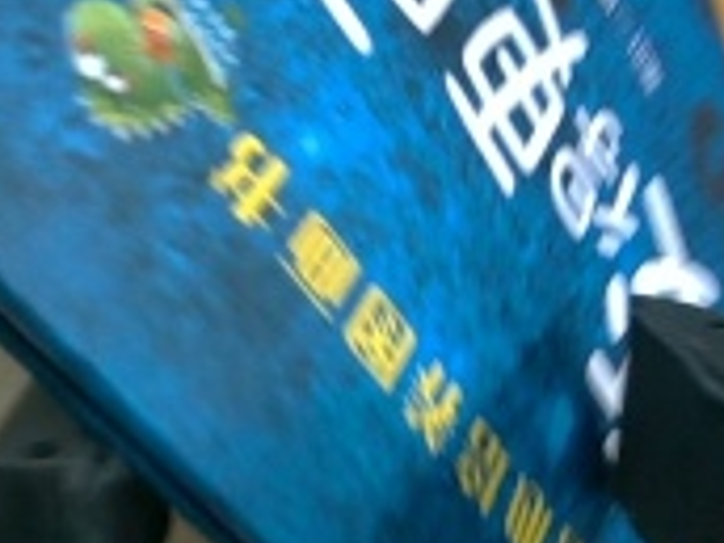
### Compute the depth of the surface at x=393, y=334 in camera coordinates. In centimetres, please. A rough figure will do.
8 cm

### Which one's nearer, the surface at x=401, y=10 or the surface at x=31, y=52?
the surface at x=31, y=52

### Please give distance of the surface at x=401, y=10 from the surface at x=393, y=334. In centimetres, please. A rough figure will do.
3 cm

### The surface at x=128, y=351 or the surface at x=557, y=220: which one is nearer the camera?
the surface at x=128, y=351

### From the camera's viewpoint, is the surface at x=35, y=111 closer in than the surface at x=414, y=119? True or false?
true

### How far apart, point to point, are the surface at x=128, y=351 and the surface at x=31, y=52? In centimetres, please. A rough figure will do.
2 cm

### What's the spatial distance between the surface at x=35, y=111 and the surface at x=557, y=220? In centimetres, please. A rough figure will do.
6 cm

